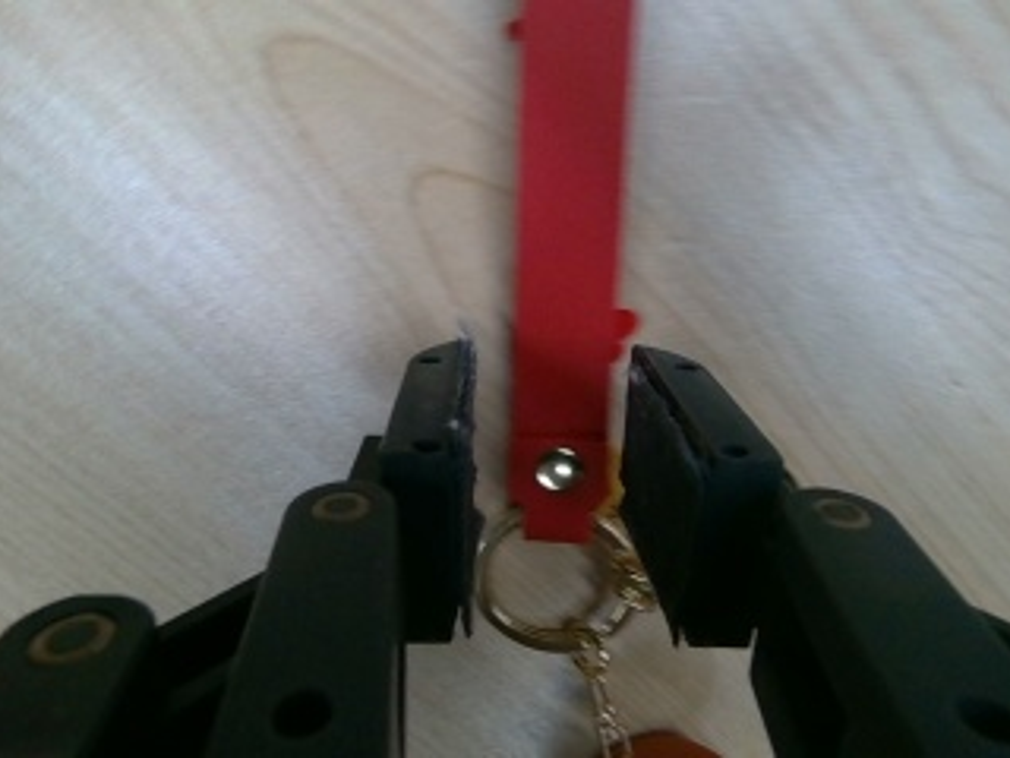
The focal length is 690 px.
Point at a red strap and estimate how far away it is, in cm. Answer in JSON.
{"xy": [572, 326], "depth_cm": 9.2}
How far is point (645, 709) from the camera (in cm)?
13.4
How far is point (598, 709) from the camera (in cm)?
13.2
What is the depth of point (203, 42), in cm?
10.4
